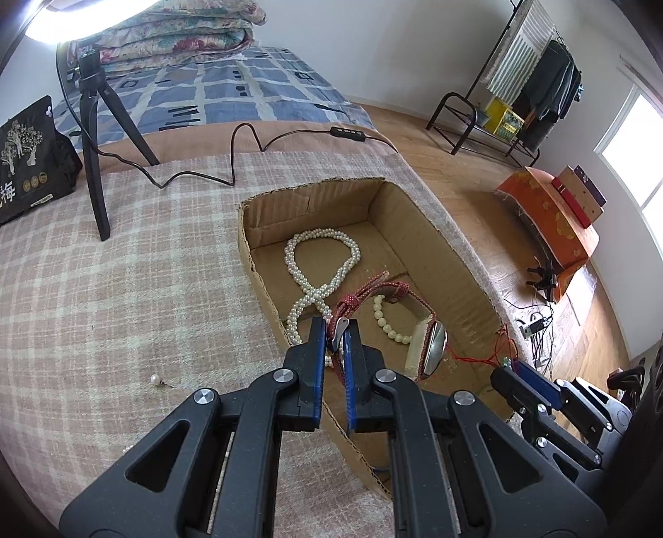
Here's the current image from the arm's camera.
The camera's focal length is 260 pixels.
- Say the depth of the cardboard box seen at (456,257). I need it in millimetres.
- Roughly 224 mm
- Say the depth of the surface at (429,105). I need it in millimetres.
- Roughly 1666 mm
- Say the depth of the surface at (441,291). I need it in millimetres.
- Roughly 243 mm
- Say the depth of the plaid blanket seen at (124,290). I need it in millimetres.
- Roughly 172 mm
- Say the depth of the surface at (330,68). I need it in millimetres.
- Roughly 1234 mm
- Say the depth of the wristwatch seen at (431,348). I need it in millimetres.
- Roughly 112 mm
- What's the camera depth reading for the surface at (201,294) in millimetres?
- Roughly 198 mm
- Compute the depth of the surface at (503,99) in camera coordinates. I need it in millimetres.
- Roughly 1276 mm
